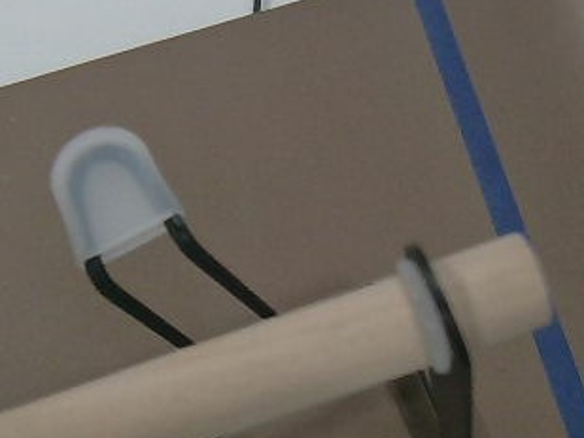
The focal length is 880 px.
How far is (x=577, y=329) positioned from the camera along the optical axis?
294 millimetres

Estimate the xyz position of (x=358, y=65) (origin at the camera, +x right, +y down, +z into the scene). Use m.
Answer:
(0.026, -0.061, 0.354)

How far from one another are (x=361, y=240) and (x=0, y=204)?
0.488 ft

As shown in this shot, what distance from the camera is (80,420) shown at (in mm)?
121

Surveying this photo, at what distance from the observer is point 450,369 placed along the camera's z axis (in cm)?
12.0

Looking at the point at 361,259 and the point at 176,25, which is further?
the point at 176,25

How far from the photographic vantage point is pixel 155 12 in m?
0.51

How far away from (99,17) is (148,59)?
16.2 centimetres

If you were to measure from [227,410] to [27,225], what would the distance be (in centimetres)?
25.3

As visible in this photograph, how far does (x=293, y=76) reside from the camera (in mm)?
357

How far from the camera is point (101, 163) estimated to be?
162 millimetres

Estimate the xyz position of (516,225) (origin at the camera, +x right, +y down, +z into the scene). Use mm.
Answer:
(80, 2, 313)

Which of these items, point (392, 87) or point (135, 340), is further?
point (392, 87)

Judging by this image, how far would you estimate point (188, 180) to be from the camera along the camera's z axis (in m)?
0.35

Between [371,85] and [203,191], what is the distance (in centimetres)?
7.8

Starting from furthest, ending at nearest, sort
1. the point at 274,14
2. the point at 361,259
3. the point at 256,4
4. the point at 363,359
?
the point at 256,4
the point at 274,14
the point at 361,259
the point at 363,359

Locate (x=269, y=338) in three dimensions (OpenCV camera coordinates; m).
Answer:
(-0.003, 0.017, 0.121)

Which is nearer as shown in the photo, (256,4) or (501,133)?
(501,133)

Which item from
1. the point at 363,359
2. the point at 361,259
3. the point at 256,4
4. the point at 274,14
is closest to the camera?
the point at 363,359

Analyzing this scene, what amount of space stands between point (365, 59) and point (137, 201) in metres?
0.21

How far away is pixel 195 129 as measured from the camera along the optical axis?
0.36 metres

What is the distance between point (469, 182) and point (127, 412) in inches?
8.90

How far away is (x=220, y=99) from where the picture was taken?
35.9 centimetres
